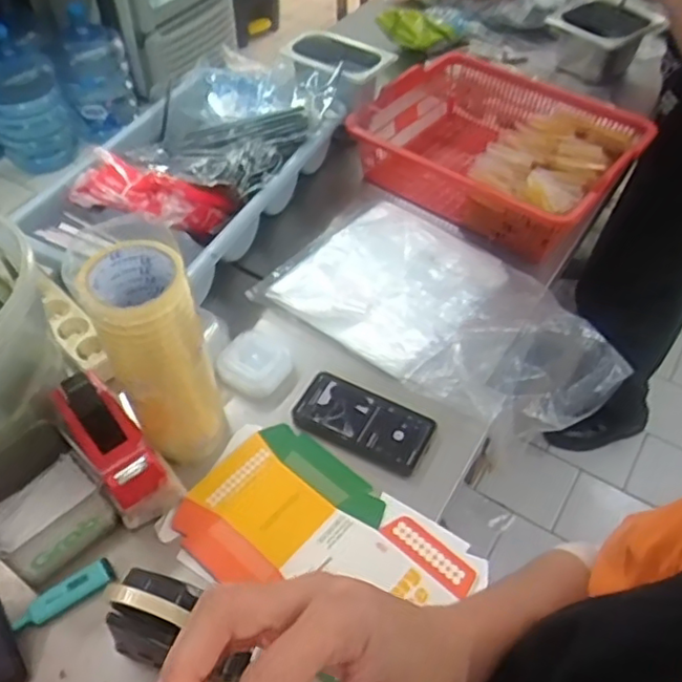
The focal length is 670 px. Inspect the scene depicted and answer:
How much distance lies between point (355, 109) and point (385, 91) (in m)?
0.06

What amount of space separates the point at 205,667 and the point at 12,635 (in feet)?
1.59

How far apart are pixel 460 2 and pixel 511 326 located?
1.00 meters

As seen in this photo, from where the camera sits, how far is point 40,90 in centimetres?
238.3

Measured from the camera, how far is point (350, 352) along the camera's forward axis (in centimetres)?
85.2

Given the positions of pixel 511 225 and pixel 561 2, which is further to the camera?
pixel 561 2

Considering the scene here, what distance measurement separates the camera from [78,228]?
0.87 m

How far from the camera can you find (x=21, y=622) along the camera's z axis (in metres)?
0.64

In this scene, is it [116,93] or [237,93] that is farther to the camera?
[116,93]

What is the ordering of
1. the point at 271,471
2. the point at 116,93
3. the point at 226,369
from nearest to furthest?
1. the point at 271,471
2. the point at 226,369
3. the point at 116,93

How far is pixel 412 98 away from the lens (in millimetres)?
1136

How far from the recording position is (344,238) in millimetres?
982

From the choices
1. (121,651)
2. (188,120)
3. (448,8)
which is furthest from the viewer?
(448,8)

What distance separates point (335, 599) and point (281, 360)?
0.61m

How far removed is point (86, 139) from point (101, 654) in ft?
7.88

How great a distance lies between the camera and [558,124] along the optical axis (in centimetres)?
108.9

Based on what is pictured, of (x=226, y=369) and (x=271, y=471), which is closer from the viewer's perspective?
(x=271, y=471)

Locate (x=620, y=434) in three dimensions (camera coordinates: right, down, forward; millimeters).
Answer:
(745, 250, 1779)

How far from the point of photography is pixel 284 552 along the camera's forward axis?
2.264 ft

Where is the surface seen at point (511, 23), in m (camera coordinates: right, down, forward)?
(0.395, -0.736, 1.548)

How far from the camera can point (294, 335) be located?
2.937 feet

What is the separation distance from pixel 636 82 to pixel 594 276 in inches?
15.91

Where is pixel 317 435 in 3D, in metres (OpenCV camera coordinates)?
(-0.028, 0.112, 0.784)
